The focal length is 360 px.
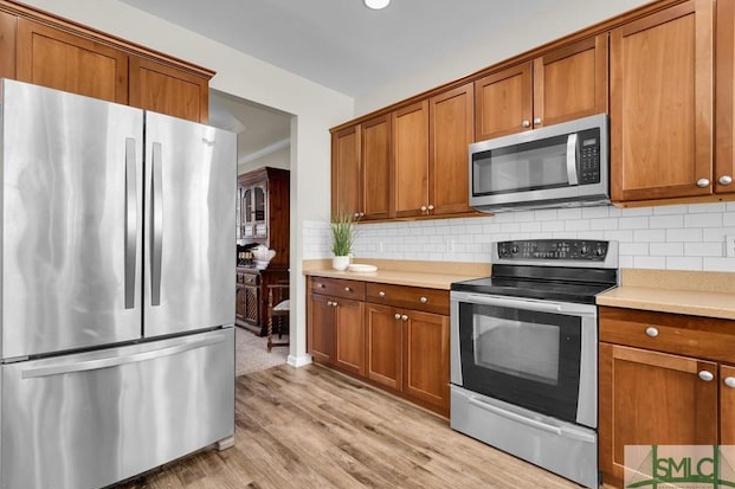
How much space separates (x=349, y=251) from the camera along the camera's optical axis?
3554 millimetres

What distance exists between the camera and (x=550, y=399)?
1.86 meters

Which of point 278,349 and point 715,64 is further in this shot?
point 278,349

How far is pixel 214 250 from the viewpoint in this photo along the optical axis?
2000 millimetres

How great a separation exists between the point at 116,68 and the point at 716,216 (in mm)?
3440

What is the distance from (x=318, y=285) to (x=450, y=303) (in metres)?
1.48

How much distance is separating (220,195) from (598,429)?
2.29 meters

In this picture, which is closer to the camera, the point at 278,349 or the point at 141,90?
the point at 141,90

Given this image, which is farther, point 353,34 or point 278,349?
point 278,349

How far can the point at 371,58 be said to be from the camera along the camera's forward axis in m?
3.16

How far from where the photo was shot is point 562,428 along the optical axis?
5.95 feet

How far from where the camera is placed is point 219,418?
6.63 feet

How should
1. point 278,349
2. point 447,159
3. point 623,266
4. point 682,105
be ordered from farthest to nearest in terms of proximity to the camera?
point 278,349, point 447,159, point 623,266, point 682,105

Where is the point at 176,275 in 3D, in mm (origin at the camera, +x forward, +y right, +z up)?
(1861, -995, -161)

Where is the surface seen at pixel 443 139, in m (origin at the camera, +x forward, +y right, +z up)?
(2.79, 0.59, 0.82)

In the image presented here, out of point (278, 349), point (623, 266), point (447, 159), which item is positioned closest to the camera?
point (623, 266)

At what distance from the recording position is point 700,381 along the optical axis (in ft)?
4.77

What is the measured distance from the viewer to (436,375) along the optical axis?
7.97 ft

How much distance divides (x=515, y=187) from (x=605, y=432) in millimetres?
1425

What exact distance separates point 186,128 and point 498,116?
1.97 meters

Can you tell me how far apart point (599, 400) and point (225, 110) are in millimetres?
4517

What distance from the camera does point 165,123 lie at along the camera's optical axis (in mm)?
1831

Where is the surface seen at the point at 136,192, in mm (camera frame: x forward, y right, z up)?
(1728, -1120, 253)
